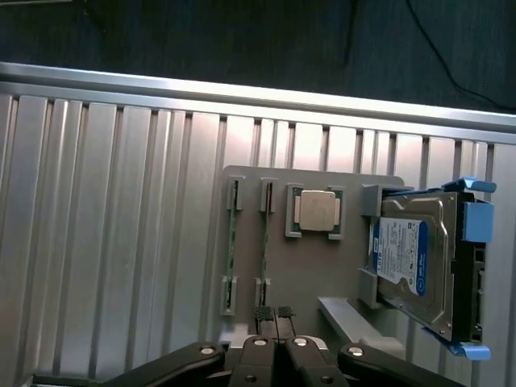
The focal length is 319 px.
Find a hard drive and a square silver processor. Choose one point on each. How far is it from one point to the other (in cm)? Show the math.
Hard drive: at (411, 258), depth ≈ 26.1 cm
Square silver processor: at (316, 211), depth ≈ 34.4 cm
Difference in the image plane ≈ 7.3 cm
Depth difference = 34.4 - 26.1 = 8.3 cm
Straight-line distance = √(difference in the image plane² + depth difference²) = √(7.3² + 8.3²) = 11.1 cm
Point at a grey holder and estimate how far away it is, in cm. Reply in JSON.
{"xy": [355, 193], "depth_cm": 36.1}
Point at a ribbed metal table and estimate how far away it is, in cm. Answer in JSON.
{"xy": [97, 242], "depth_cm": 35.5}
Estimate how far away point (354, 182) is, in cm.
36.2
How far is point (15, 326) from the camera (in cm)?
34.8
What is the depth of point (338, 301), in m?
0.349
